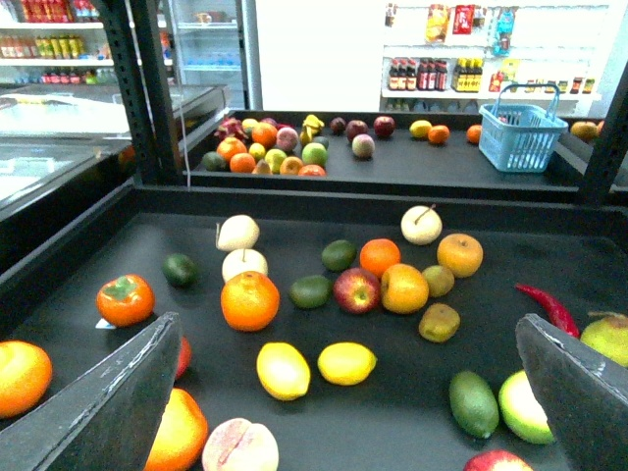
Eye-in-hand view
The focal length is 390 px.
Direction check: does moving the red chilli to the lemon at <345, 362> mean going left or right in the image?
left
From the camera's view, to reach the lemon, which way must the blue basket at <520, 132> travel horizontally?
left
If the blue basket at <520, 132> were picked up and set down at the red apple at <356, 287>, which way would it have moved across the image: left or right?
left
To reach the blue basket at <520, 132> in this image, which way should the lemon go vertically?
up
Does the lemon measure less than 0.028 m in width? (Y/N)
N
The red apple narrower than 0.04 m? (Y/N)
N
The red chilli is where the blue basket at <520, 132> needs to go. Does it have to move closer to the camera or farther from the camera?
closer
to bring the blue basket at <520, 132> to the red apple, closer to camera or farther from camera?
closer
